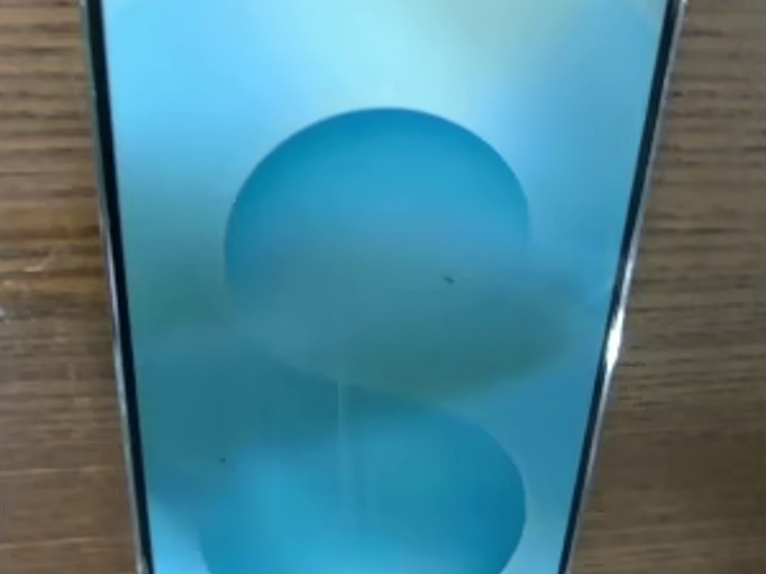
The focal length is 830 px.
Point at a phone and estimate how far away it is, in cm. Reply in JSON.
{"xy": [380, 52], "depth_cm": 9.8}
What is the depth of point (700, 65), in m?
0.114
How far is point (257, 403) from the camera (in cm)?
11.5
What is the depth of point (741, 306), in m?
0.133
